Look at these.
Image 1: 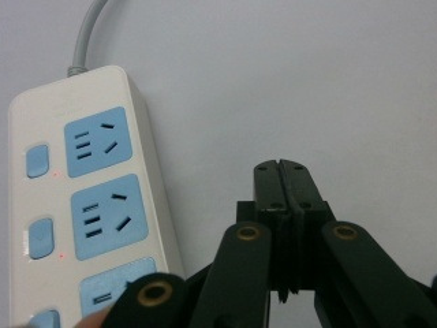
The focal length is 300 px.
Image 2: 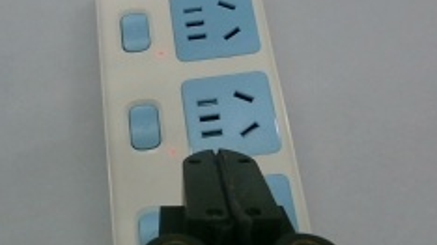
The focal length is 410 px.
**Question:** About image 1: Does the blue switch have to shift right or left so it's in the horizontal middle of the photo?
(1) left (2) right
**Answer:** 2

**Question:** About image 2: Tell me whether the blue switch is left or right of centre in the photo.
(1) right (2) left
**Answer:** 2

